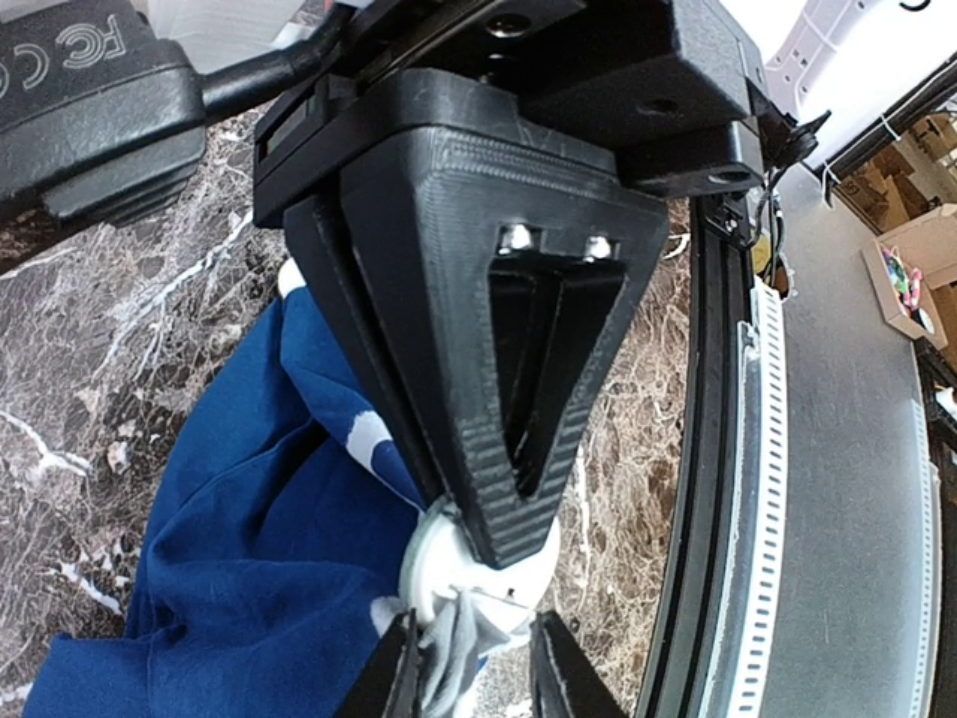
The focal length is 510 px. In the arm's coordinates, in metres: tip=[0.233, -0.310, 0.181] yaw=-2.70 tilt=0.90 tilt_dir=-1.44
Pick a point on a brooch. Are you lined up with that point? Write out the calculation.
Brooch: pixel (426, 566)
Where the gripper would land if lowered straight down: (477, 632)
Offset right in the image ~ -0.012 m
Offset up in the image ~ 0.014 m
Image right, in the arm's axes = (cos(yaw), sin(yaw)) = (cos(-2.70), sin(-2.70)) = (-0.904, -0.427)
Image up, in the arm's axes = (-sin(yaw), cos(yaw)) = (0.427, -0.904)
Move = offset right * image right + offset up * image up = -0.012 * (-0.904, -0.427) + 0.014 * (0.427, -0.904) = (0.017, -0.008) m
Goal = tip + move = (0.233, -0.310) + (0.017, -0.008) = (0.250, -0.318) m
Distance to move = sqrt(0.017**2 + (-0.008)**2) = 0.019 m
Lined up (within 0.02 m)? 0.019 < 0.02, so yes
